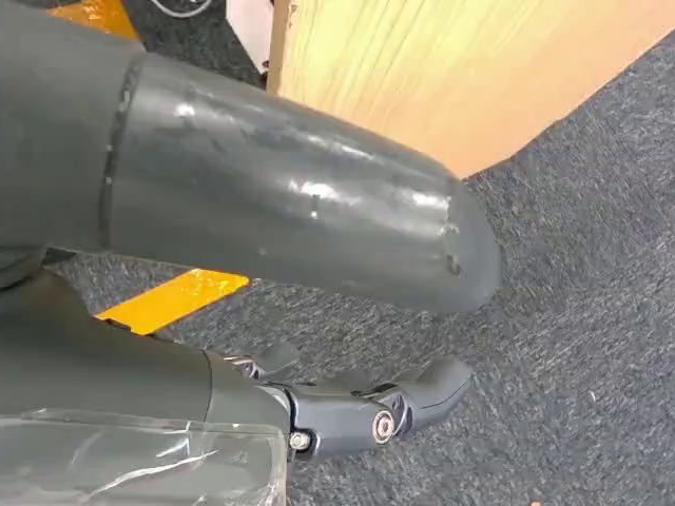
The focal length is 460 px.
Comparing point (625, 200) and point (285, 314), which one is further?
point (625, 200)

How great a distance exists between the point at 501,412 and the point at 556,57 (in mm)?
570

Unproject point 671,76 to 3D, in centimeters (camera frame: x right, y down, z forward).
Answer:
(80.4, -42.6, 106.8)

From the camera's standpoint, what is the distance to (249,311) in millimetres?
716

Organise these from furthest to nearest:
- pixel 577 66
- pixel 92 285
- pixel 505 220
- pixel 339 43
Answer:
pixel 505 220 → pixel 92 285 → pixel 577 66 → pixel 339 43

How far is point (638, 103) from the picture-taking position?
3.328ft

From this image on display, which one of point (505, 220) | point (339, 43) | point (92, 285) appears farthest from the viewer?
point (505, 220)

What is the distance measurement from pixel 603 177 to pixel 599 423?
0.492 m

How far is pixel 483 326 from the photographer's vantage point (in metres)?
0.796

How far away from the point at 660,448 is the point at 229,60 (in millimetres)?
1050

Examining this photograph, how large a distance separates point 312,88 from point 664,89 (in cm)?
114.4

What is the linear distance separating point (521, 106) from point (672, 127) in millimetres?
723

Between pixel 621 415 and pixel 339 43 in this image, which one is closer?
pixel 339 43

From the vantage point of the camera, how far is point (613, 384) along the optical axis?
2.695 feet

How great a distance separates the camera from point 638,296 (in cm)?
88.0

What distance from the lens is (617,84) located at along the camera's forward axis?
1014 millimetres

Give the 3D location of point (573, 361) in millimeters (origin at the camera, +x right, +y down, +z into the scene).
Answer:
(430, 197, 815)

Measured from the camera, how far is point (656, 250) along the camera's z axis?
0.918 m

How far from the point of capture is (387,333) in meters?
0.758

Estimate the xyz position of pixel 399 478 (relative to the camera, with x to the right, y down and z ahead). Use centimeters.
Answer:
(9.7, 35.3, 70.7)

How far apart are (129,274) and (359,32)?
0.574 meters

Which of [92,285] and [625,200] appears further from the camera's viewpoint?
[625,200]

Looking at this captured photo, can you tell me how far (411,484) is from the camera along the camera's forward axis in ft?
2.325
